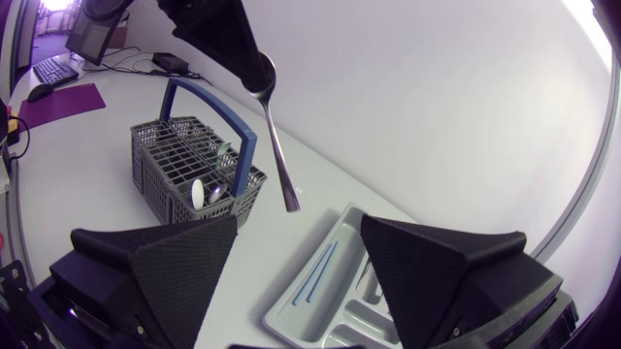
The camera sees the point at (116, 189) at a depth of 307 mm.
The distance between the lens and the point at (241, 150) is 262 mm.
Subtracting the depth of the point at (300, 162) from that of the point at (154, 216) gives -392 mm.
